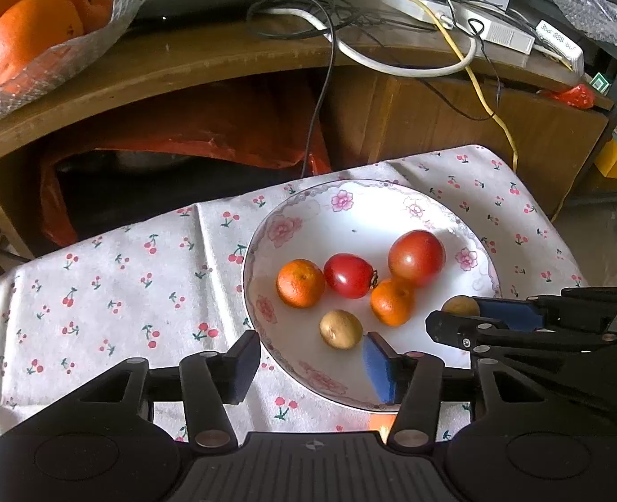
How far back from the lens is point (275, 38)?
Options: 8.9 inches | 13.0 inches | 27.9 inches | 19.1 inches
8.9 inches
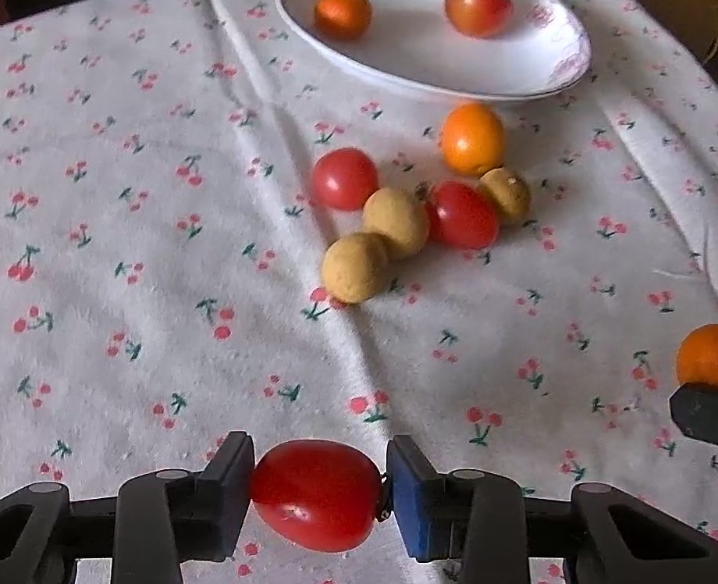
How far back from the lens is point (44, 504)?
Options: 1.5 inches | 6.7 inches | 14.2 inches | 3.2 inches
3.2 inches
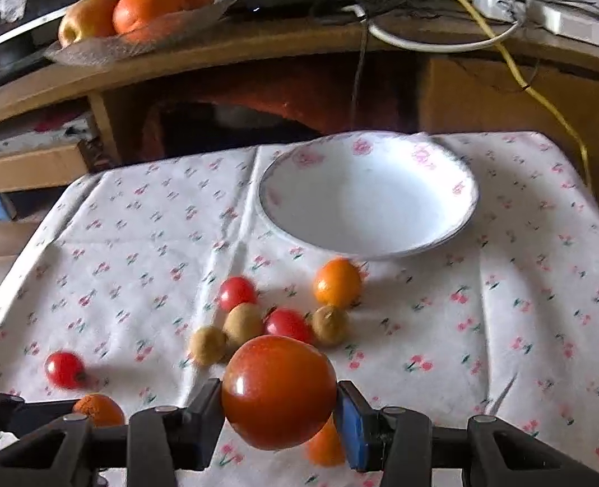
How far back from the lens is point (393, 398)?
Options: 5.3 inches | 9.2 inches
9.2 inches
